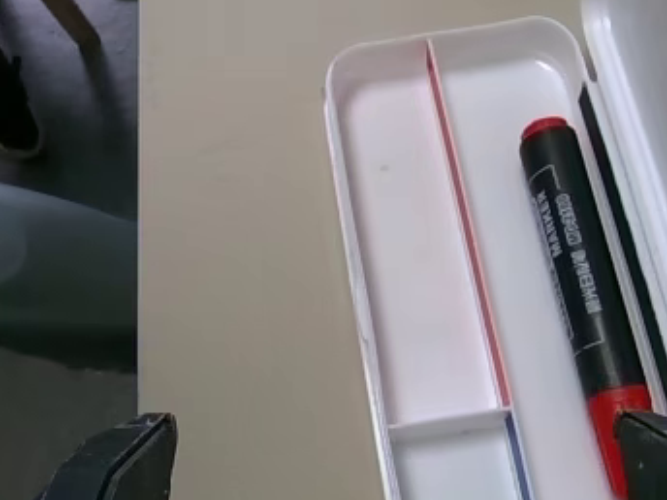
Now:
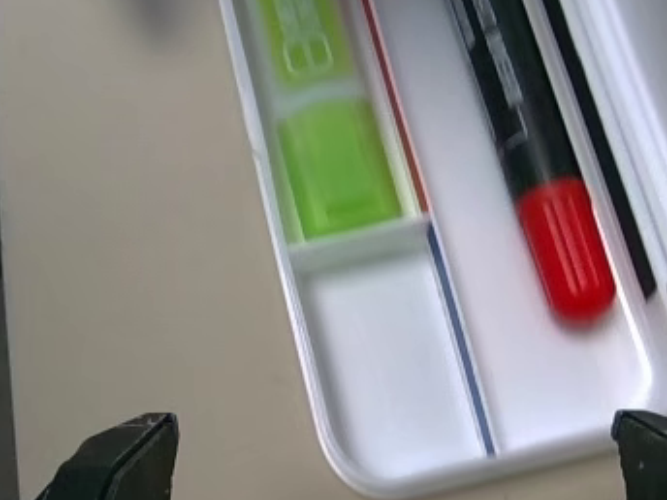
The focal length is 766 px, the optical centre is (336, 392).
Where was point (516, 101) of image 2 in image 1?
[595, 312]
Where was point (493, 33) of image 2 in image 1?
[578, 251]
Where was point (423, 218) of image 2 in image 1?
[503, 407]
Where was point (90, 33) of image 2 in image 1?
[225, 213]
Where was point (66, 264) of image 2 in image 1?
[193, 413]
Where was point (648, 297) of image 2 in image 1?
out of view
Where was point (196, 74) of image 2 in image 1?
[314, 256]
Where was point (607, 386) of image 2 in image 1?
out of view
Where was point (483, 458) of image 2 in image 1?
out of view
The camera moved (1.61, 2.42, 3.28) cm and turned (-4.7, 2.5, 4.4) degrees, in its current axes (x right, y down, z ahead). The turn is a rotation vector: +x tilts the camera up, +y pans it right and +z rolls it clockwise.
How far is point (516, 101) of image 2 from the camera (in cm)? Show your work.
In image 1: (595, 312)
Lens distortion: small
Without the rotation = (595, 312) rotated by (4.7, -2.5, -4.4) degrees = (552, 231)
Parallax in y = 231 - 101 = 130 px
Pixels from centre = 231 - 392 = -161 px
Depth = (focal length · move down - pixels from centre · move ahead) / parallax = (766 · 2.42 - (-161) · 3.28) / 130 = (1853.72 - (-528.08)) / 130 = 2381.8 / 130 = 18.3 cm
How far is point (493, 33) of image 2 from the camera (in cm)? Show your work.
In image 1: (578, 251)
Lens distortion: small
Without the rotation = (578, 251) rotated by (4.7, -2.5, -4.4) degrees = (532, 170)
Parallax in y = 170 - 33 = 137 px
Pixels from centre = 170 - 392 = -222 px
Depth = (focal length · move down - pixels from centre · move ahead) / parallax = (766 · 2.42 - (-222) · 3.28) / 137 = (1853.72 - (-728.16)) / 137 = 2581.88 / 137 = 18.8 cm
